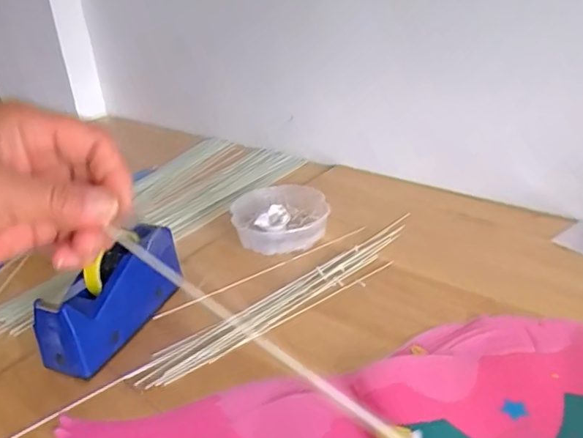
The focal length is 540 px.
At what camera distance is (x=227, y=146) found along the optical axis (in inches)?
49.08

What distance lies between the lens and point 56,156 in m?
0.264

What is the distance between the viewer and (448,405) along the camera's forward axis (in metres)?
0.536

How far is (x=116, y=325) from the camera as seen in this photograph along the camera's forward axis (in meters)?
0.650

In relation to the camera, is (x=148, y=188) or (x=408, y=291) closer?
(x=408, y=291)

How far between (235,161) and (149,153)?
202 millimetres

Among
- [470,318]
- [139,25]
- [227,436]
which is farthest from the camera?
[139,25]

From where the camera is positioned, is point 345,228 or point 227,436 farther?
point 345,228

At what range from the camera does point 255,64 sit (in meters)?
1.082

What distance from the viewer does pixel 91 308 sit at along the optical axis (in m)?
0.620

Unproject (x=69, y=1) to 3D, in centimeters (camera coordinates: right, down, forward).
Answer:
(-24.0, -23.4, 58.4)

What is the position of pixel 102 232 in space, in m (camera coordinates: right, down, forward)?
(-0.093, 0.007, 0.265)

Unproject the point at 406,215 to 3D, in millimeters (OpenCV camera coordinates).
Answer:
(187, -5, 892)

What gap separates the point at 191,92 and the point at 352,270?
58.0 cm

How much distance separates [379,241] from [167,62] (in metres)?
0.498

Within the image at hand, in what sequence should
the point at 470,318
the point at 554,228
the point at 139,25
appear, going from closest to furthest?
the point at 470,318 < the point at 139,25 < the point at 554,228

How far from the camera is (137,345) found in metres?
0.664

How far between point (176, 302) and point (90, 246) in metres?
0.482

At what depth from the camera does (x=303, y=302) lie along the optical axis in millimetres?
714

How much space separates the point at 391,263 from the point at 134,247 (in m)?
0.358

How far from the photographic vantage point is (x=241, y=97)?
1.192 metres

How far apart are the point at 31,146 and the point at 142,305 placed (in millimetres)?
465

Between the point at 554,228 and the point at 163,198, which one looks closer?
the point at 554,228
